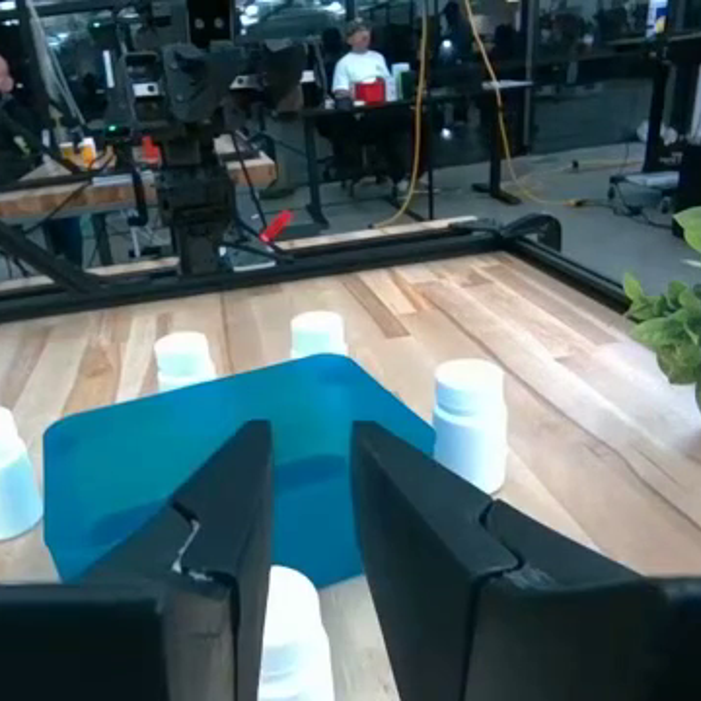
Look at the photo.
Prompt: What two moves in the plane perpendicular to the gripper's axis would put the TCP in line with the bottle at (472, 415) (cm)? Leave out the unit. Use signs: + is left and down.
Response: (-10.1, 9.7)

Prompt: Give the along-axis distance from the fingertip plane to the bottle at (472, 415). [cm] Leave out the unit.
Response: 20.9

